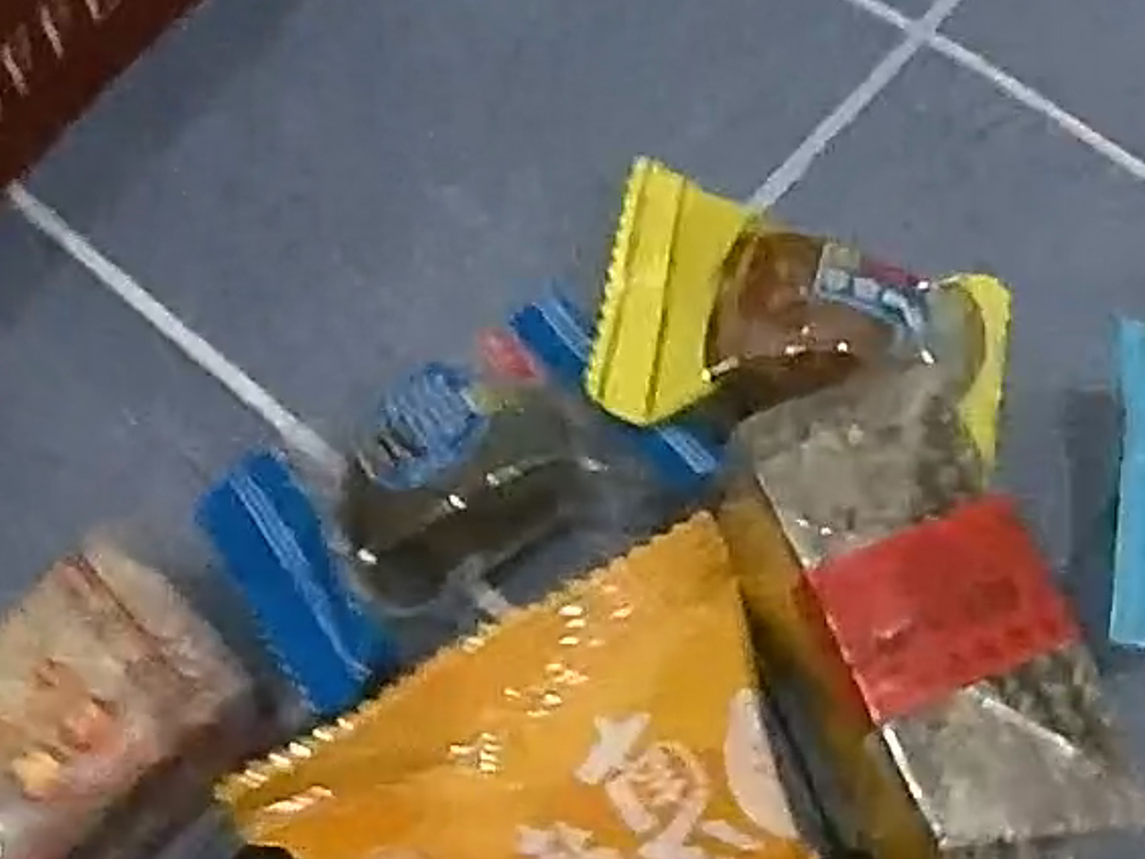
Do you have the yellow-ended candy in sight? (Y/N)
Y
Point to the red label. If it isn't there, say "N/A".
(924, 640)
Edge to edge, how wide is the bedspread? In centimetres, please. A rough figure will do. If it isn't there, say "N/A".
N/A
